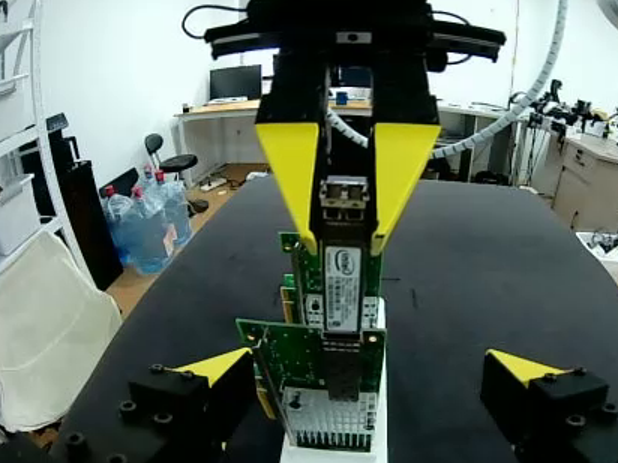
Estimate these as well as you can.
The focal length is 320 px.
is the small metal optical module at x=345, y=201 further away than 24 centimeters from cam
no
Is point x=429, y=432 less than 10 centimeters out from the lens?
no
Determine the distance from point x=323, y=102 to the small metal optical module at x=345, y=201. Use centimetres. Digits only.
5
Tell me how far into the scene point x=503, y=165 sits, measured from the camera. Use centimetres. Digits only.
239
